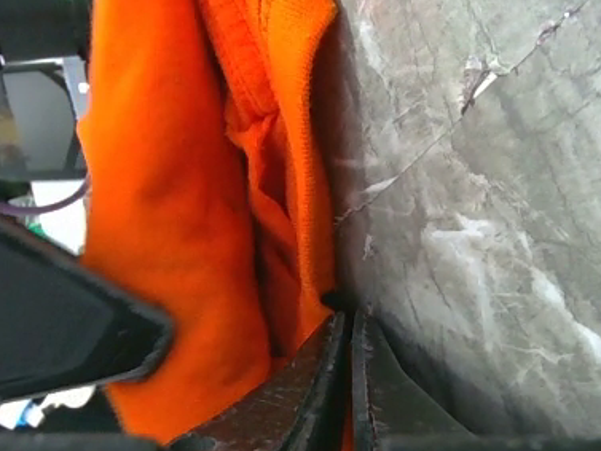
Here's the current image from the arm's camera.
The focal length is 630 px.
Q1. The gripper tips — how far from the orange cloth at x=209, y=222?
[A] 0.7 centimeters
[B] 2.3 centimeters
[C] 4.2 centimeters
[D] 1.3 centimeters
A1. [C]

